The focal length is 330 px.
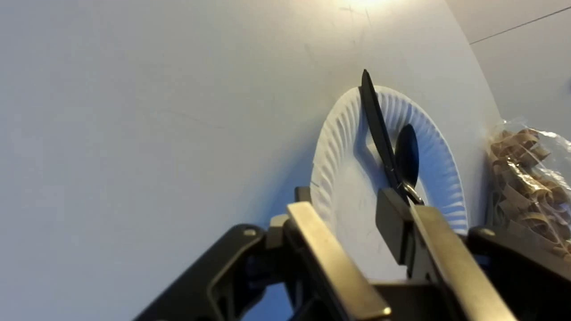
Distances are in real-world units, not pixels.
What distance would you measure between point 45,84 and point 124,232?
6.5 centimetres

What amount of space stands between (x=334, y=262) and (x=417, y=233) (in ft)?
0.159

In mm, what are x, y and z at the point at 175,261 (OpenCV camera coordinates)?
(-51, 45, 149)

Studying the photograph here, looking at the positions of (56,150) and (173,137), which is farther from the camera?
(173,137)

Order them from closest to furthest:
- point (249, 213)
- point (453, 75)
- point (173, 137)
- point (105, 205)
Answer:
point (105, 205), point (173, 137), point (249, 213), point (453, 75)

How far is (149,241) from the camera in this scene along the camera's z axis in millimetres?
143

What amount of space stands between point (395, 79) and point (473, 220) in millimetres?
195

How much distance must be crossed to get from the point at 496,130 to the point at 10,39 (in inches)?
18.55

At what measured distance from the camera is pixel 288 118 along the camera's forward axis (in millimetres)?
205

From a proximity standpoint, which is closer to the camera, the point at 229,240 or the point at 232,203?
the point at 229,240

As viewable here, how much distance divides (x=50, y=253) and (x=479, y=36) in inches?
68.31

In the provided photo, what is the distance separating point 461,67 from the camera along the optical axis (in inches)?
15.58

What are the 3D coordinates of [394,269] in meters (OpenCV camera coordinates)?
(0.084, 0.085, 0.259)

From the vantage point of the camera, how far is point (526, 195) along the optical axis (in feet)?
1.168

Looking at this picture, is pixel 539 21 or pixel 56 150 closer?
pixel 56 150

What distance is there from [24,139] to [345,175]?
176mm

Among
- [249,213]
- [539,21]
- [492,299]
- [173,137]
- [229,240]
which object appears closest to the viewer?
[492,299]

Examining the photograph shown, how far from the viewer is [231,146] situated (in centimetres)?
17.5

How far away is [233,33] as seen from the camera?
0.185 metres

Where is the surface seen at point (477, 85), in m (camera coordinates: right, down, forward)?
(0.244, -0.099, 0.422)

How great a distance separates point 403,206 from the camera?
14.6 cm

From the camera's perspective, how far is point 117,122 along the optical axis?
14.1cm

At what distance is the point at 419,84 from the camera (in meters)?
0.323
